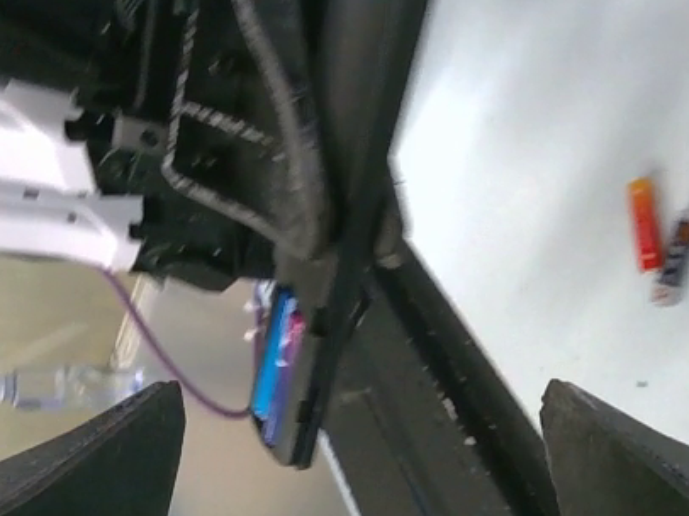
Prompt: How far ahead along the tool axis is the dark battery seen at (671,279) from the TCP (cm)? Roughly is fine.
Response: 11 cm

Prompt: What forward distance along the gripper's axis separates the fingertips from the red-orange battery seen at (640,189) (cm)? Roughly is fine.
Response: 15 cm

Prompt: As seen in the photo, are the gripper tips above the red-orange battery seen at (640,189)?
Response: no

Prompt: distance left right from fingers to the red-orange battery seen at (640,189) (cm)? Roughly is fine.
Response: 13 cm to the right

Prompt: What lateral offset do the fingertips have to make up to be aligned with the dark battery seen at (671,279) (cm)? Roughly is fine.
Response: 13 cm to the right

